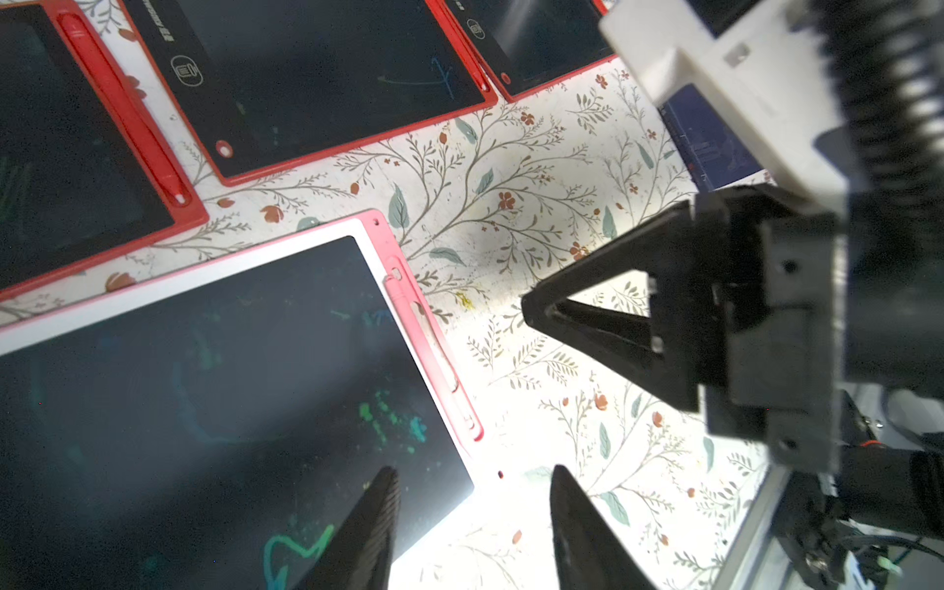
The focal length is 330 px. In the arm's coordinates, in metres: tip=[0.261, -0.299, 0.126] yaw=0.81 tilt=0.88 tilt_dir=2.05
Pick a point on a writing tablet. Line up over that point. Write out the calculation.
Writing tablet: at (293, 80)
Where the gripper would land: (405, 453)
Offset right in the picture ≈ -0.090 m
Offset up in the picture ≈ 0.215 m
Picture right, in the arm's axes = (cos(yaw), sin(yaw)) = (cos(0.81), sin(0.81)) = (0.689, 0.724)
Picture up, in the arm's axes = (-sin(yaw), cos(yaw)) = (-0.724, 0.689)
Move = offset right × picture right + offset up × picture up = -0.090 × (0.689, 0.724) + 0.215 × (-0.724, 0.689) = (-0.218, 0.083) m
New position = tip + move = (0.261, -0.299) + (-0.218, 0.083) = (0.043, -0.216) m
Length of the move = √((-0.218)² + 0.083²) = 0.233 m
Lined up before moving (within 0.02 m)? 0.233 ≥ 0.02, so no
